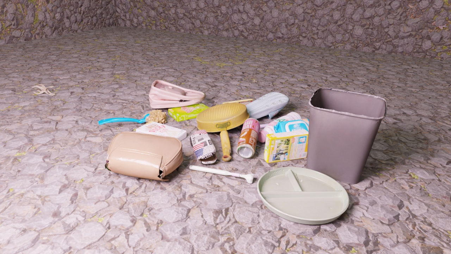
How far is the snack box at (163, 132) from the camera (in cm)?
111.7
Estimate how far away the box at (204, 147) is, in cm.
100.3
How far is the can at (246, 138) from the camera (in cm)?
104.3
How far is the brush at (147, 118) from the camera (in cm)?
118.1
